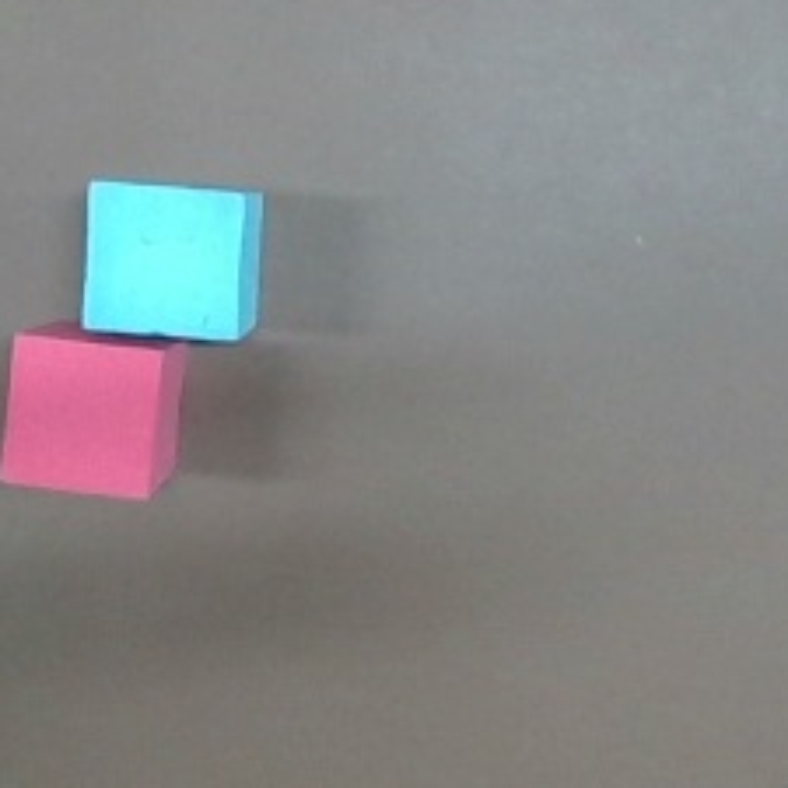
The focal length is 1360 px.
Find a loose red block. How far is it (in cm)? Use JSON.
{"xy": [96, 408], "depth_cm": 53.2}
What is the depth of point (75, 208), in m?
0.583
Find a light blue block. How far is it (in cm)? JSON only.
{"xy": [176, 260], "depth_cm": 52.9}
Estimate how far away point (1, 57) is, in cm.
57.7
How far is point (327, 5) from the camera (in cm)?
57.7
